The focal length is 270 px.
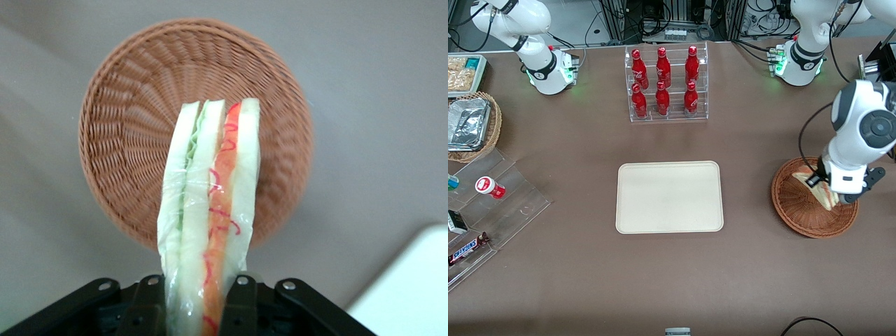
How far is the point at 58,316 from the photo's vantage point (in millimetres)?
93

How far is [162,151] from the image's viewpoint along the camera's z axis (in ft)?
1.224

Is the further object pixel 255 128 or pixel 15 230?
pixel 15 230

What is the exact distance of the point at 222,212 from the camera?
0.128 meters

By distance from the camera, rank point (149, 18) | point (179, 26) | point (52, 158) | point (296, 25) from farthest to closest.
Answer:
point (52, 158)
point (149, 18)
point (296, 25)
point (179, 26)

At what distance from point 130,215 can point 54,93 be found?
0.214 metres

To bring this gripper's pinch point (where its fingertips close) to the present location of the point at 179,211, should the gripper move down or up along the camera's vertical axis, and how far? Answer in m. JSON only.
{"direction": "up", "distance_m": 0.033}

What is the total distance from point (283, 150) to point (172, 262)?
0.815 feet

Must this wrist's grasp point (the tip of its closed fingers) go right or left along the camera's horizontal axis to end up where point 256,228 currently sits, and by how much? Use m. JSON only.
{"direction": "right", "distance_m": 0.050}

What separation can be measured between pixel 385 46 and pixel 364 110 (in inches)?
3.08

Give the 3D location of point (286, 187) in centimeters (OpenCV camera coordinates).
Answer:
(7.3, 1.9, 32.7)

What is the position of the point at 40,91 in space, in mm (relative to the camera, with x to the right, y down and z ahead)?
(-275, -118, 400)

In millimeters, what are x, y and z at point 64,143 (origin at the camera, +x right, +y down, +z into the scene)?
(-245, -42, 410)

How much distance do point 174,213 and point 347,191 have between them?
298 millimetres

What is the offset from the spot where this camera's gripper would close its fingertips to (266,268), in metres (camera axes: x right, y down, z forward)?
(0.073, 0.090, 0.235)

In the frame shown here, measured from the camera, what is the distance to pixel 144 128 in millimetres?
374

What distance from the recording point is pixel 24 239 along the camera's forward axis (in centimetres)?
45.1

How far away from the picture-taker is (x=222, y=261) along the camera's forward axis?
116 mm

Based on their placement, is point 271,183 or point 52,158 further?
point 52,158

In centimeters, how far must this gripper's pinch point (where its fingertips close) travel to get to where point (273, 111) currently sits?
23.0

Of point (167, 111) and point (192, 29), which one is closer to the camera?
point (192, 29)

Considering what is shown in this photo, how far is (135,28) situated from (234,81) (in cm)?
15.6

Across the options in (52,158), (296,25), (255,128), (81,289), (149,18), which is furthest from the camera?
(52,158)

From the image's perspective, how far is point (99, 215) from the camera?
16.66 inches

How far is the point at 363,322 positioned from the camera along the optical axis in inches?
15.40

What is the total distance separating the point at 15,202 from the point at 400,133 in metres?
0.581

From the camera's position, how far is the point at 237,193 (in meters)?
0.134
